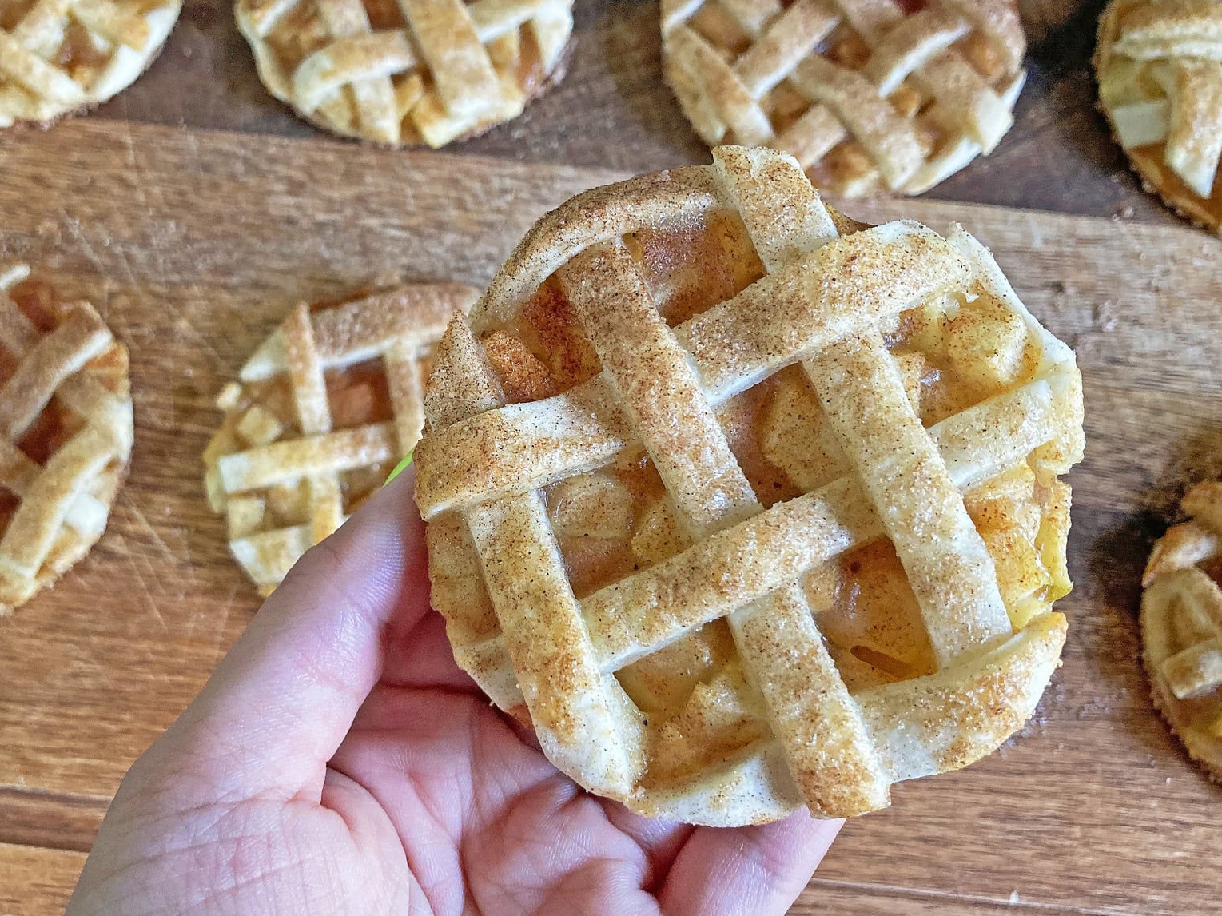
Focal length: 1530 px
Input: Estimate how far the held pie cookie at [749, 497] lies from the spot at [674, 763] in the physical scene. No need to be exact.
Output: approx. 0.03 m
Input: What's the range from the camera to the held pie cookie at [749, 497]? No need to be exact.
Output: approx. 0.18 m
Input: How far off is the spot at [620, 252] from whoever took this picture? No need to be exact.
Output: approx. 0.19 m
